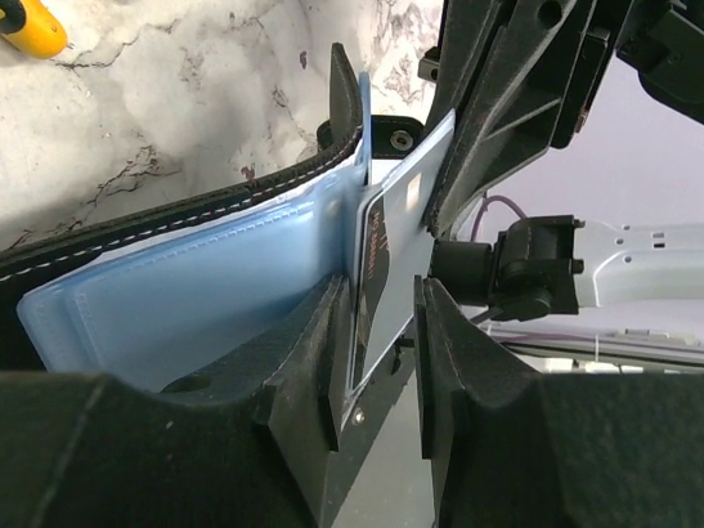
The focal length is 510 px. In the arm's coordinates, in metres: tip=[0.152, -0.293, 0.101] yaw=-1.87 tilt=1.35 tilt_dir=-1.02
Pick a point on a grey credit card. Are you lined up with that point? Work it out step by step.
Grey credit card: at (395, 245)
Spot straight below the gripper: (375, 288)
Error right in the image ≈ 0.007 m
Error up in the image ≈ 0.013 m
Image right, in the arm's axes = (cos(yaw), sin(yaw)) = (cos(-1.87), sin(-1.87)) = (-0.295, -0.956)
Image up, in the arm's axes = (-sin(yaw), cos(yaw)) = (0.956, -0.295)
Move = error right × image right + error up × image up = 0.007 × (-0.295, -0.956) + 0.013 × (0.956, -0.295) = (0.010, -0.011) m
New position = tip + move = (0.152, -0.293) + (0.010, -0.011) = (0.162, -0.304) m
Length of the move = √(0.010² + (-0.011)²) = 0.015 m
Lined up (within 0.02 m)? 0.015 < 0.02, so yes
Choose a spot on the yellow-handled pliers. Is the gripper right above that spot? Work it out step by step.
Yellow-handled pliers: at (18, 16)
Spot straight below the gripper: (375, 288)
Error right in the image ≈ -0.051 m
Error up in the image ≈ 0.071 m
Image right, in the arm's axes = (cos(yaw), sin(yaw)) = (cos(-1.87), sin(-1.87)) = (-0.295, -0.956)
Image up, in the arm's axes = (-sin(yaw), cos(yaw)) = (0.956, -0.295)
Move = error right × image right + error up × image up = -0.051 × (-0.295, -0.956) + 0.071 × (0.956, -0.295) = (0.083, 0.028) m
New position = tip + move = (0.152, -0.293) + (0.083, 0.028) = (0.235, -0.265) m
Length of the move = √(0.083² + 0.028²) = 0.088 m
Lined up (within 0.02 m)? 0.088 ≥ 0.02, so no
